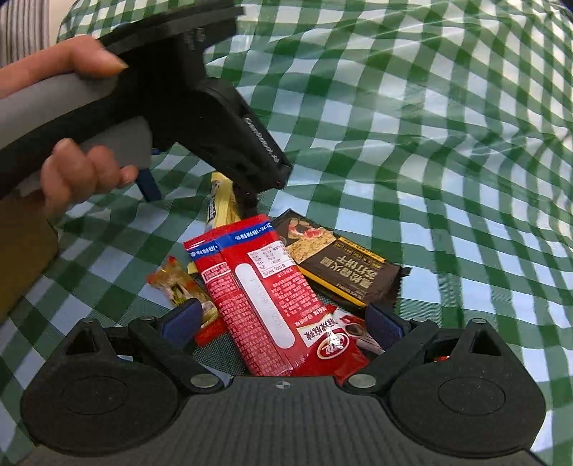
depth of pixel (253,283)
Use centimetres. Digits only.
15.8
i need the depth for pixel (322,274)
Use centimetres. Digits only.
17.5
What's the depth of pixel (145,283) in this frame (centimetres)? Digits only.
17.9
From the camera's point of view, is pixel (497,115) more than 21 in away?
No.
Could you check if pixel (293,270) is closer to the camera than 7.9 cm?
No.
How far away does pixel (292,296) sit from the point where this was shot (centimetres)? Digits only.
15.5
